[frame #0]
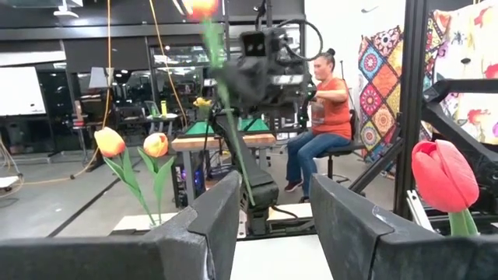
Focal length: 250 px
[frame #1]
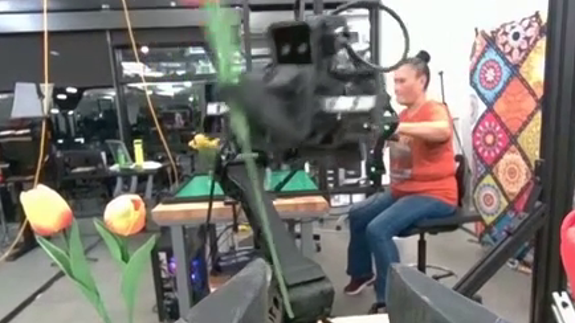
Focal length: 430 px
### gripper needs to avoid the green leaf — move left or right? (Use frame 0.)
right

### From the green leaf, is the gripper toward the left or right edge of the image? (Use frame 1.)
right

